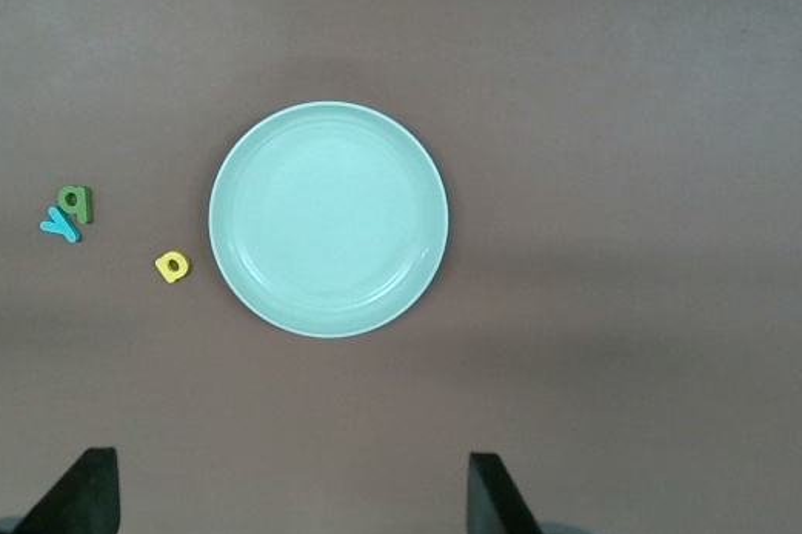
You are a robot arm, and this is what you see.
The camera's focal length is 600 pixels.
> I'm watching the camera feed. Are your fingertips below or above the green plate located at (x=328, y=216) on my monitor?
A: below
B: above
A
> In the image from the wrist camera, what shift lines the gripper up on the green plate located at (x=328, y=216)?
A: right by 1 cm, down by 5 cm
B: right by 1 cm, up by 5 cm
B
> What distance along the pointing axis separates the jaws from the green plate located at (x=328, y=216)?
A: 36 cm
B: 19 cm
A
